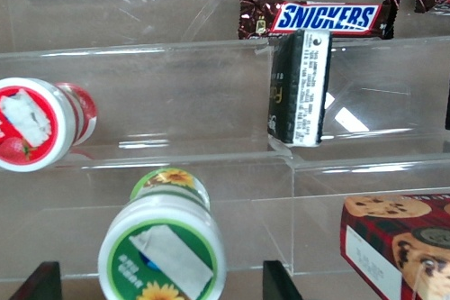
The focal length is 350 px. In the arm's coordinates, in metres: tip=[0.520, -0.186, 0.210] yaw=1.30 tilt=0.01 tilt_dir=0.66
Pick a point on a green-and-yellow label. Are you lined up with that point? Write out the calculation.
Green-and-yellow label: pixel (162, 264)
Going straight down, the gripper lands at: (163, 264)
Offset right in the image ≈ 0.001 m
Offset up in the image ≈ 0.005 m
Image right, in the arm's axes = (cos(yaw), sin(yaw)) = (cos(1.30), sin(1.30)) = (0.267, 0.964)
Image up, in the arm's axes = (-sin(yaw), cos(yaw)) = (-0.964, 0.267)
Move = offset right · image right + offset up · image up = 0.001 · (0.267, 0.964) + 0.005 · (-0.964, 0.267) = (-0.005, 0.002) m
Goal = tip + move = (0.520, -0.186) + (-0.005, 0.002) = (0.515, -0.184) m
Length of the move = √((-0.005)² + 0.002²) = 0.005 m
Lined up (within 0.02 m)? 0.005 < 0.02, so yes
